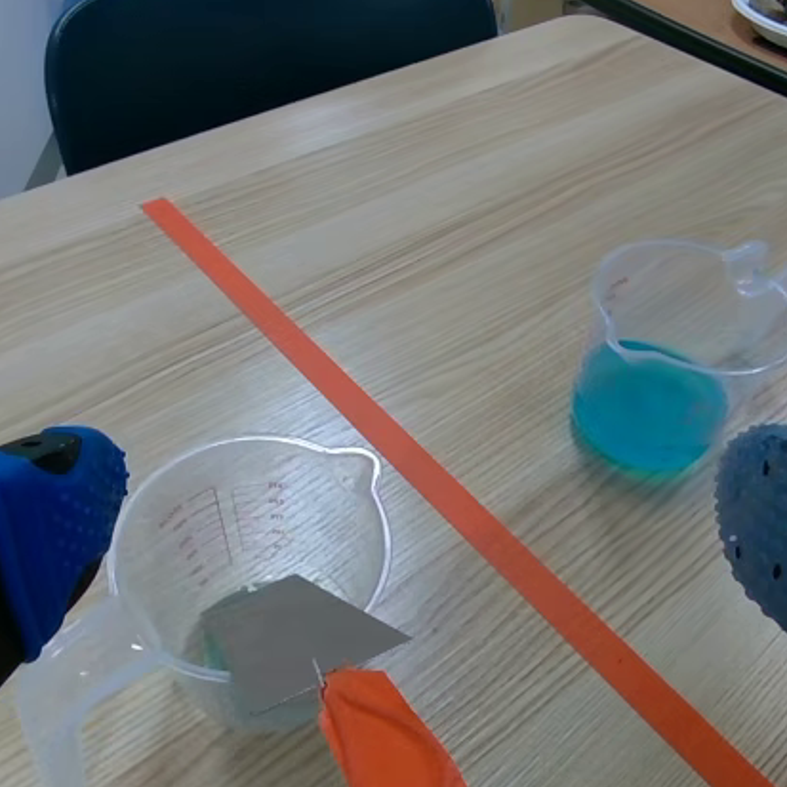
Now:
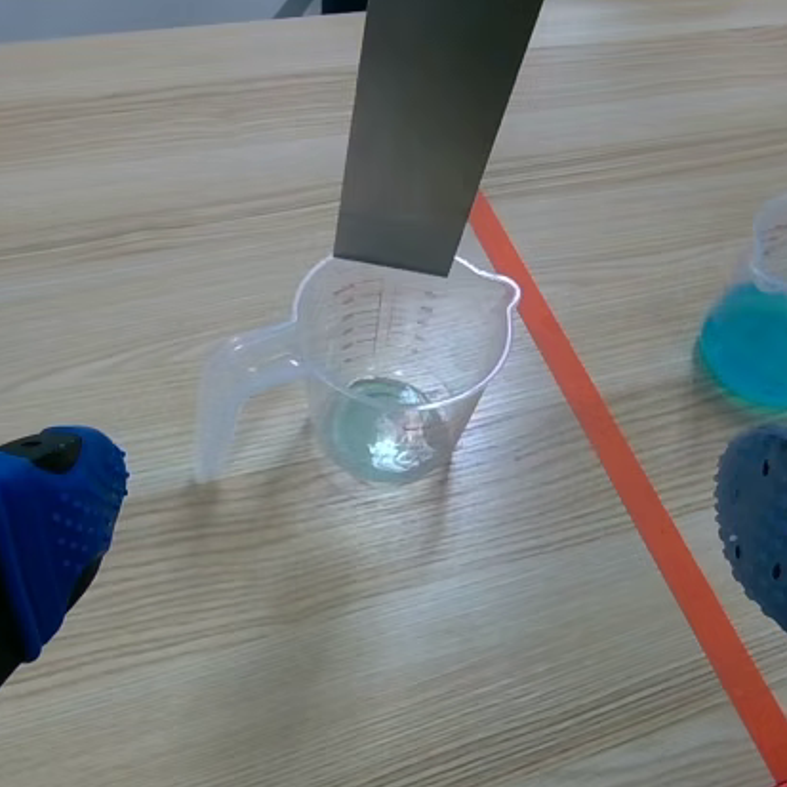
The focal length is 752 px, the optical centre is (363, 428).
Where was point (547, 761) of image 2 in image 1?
out of view
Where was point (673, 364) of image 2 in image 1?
[558, 455]
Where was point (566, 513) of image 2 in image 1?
[511, 678]
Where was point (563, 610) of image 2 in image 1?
out of view
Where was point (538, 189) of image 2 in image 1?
[352, 304]
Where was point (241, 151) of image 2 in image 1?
[7, 358]
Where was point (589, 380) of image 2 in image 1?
[479, 504]
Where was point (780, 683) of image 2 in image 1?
out of view
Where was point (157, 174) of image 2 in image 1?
out of view
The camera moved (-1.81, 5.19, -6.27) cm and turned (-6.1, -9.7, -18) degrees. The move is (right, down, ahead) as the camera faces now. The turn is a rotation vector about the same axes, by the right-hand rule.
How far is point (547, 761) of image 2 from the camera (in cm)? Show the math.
Match in image 1: out of view, so can't triangulate
Estimated depth ≈ 31.3 cm
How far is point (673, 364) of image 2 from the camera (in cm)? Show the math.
Match in image 1: (558, 455)
Lens distortion: small
Corrected for the turn = (558, 455) rotated by (6.1, 9.7, 18) degrees = (692, 458)
Shift in y = 458 − 364 = 94 px
Pixels from centre = 458 − 428 = 30 px
Depth = (focal length × move down − pixels from centre × move ahead) / shift = (752 × 5.19 − 30 × (-6.27)) / 94 = (3902.88 − (-188.1)) / 94 = 4090.98 / 94 = 43.5 cm
